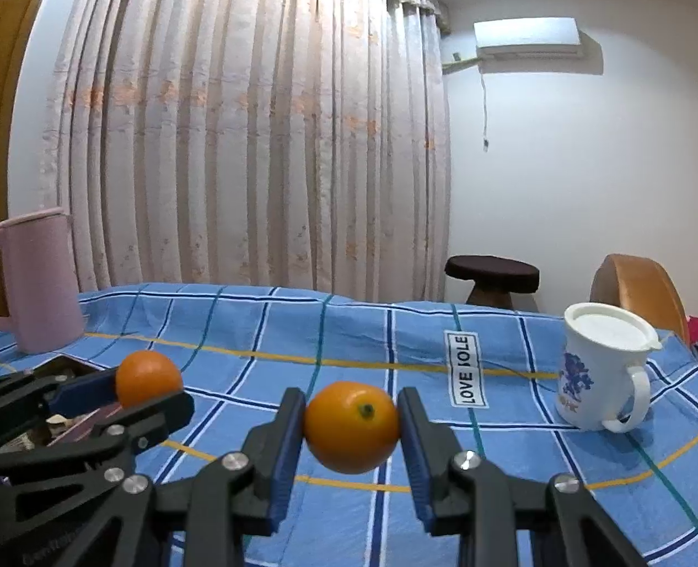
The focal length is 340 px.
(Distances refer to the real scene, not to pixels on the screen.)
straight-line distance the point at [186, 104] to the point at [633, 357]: 55.1 inches
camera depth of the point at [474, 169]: 93.4 inches
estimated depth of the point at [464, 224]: 99.1 inches
